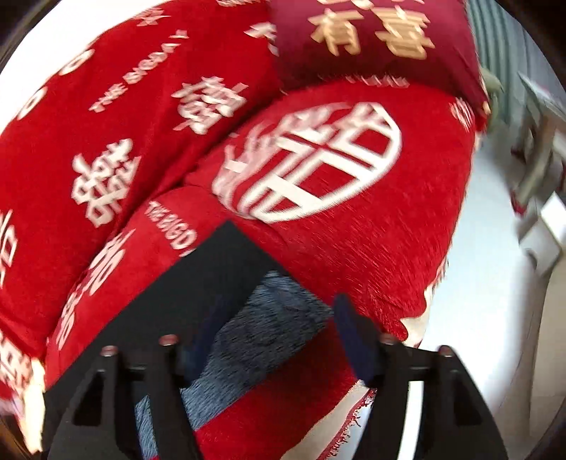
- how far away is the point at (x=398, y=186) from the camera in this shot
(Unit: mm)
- It's about 192 millimetres away.
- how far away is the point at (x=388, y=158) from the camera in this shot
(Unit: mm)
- It's about 208 millimetres away.
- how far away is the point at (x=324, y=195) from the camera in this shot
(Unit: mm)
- It's about 214 millimetres away.
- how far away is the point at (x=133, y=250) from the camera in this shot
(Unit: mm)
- It's about 299 millimetres away.
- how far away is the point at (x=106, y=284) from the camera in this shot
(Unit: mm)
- It's about 275 millimetres away.
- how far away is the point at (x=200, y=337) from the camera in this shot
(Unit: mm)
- It's about 81 millimetres away.
